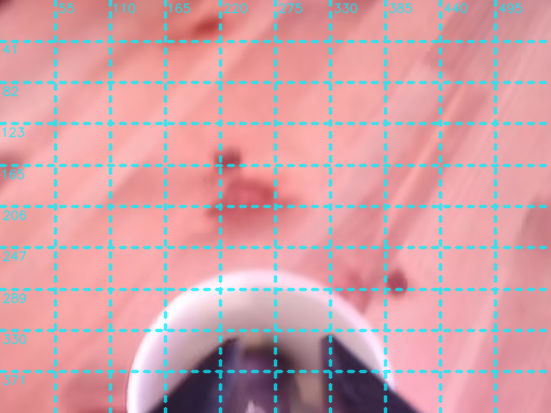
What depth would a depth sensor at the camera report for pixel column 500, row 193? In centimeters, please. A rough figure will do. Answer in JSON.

{"estimate_cm": 35}

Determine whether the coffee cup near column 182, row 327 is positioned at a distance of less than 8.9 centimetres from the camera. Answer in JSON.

{"estimate": false}

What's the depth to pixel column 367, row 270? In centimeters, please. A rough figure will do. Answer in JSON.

{"estimate_cm": 31}

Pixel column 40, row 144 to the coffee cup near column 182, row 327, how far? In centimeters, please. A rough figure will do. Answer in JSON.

{"estimate_cm": 17}

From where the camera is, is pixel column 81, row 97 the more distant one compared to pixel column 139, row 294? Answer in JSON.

{"estimate": true}

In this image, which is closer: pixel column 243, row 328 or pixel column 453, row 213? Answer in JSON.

{"estimate": "pixel column 243, row 328"}

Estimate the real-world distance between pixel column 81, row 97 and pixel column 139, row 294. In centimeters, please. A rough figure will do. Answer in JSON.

{"estimate_cm": 13}

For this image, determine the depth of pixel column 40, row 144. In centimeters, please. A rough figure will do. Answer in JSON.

{"estimate_cm": 33}

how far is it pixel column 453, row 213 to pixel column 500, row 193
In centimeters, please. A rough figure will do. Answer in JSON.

{"estimate_cm": 3}

